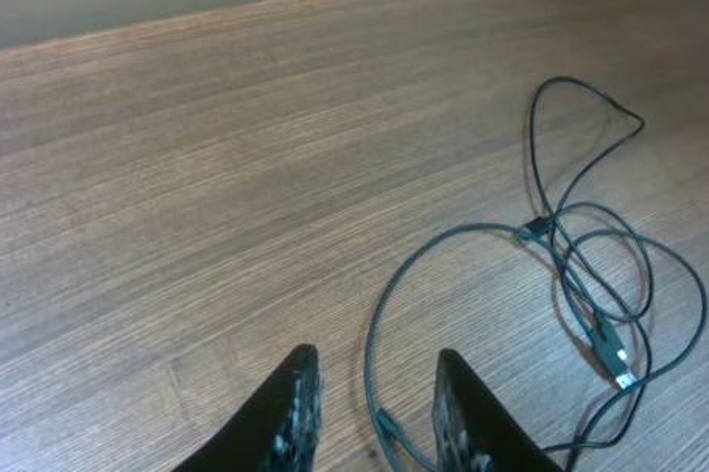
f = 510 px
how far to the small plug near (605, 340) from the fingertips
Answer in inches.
14.0

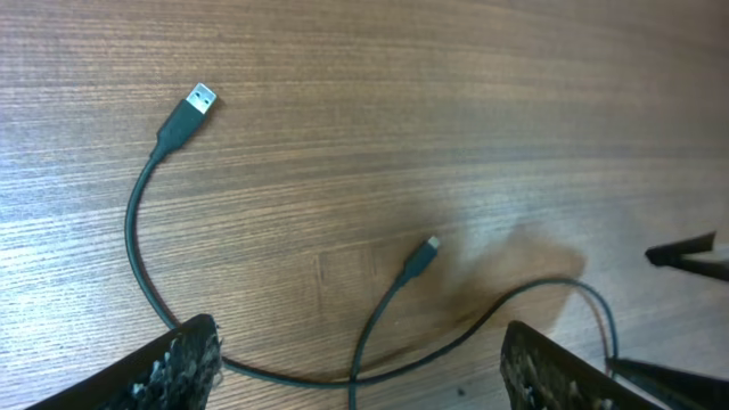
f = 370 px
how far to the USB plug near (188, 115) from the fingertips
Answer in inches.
6.6

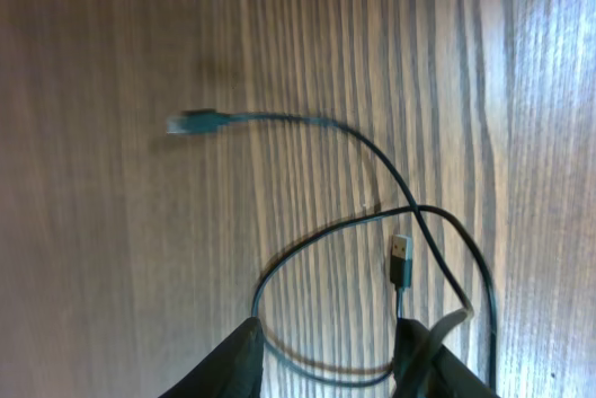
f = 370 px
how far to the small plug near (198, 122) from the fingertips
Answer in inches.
6.2

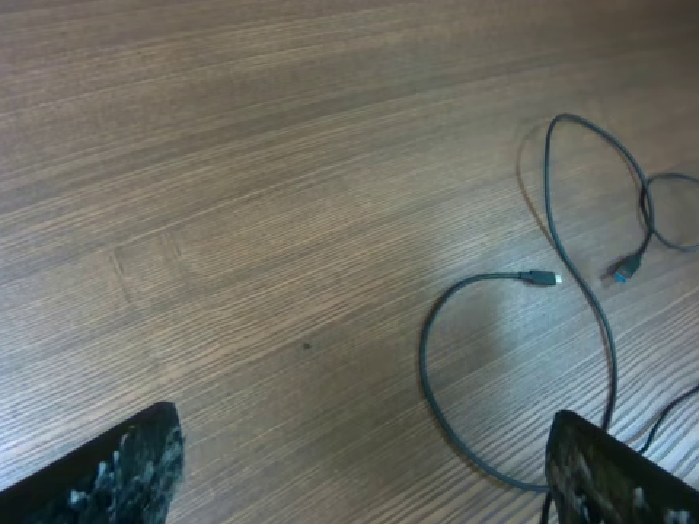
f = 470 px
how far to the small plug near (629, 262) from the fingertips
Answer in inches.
16.9

